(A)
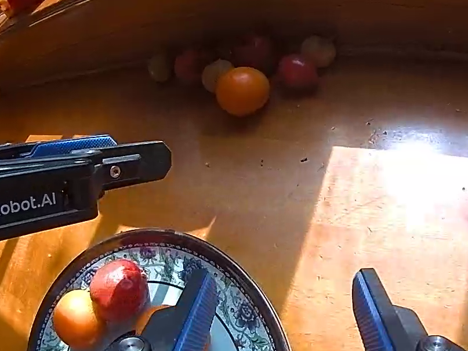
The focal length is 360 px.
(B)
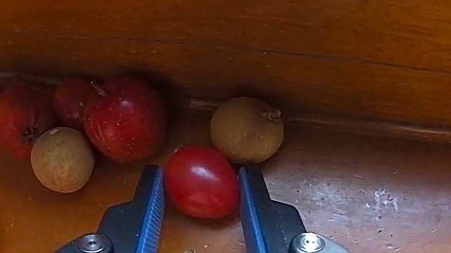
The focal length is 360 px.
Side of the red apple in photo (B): left.
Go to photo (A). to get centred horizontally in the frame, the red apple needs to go right.
